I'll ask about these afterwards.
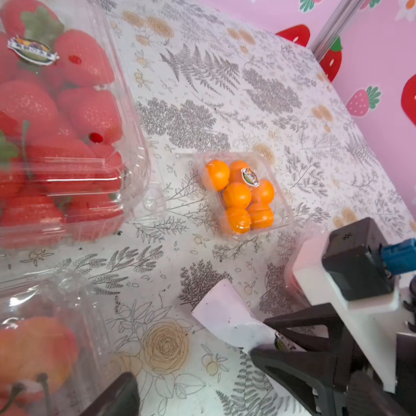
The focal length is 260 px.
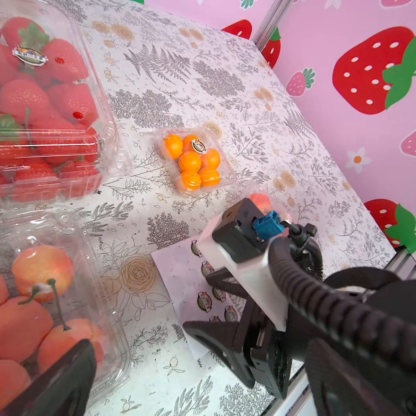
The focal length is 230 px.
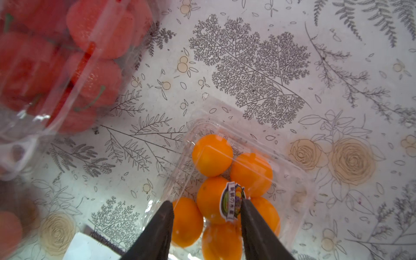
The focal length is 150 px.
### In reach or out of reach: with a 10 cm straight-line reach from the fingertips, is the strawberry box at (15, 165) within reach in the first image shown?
Nope.

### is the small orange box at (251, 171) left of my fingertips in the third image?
Nope.

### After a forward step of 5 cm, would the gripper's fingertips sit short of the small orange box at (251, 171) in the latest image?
Nope.

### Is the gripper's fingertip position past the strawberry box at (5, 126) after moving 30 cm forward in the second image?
Yep.

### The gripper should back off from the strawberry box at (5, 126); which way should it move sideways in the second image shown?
Right.

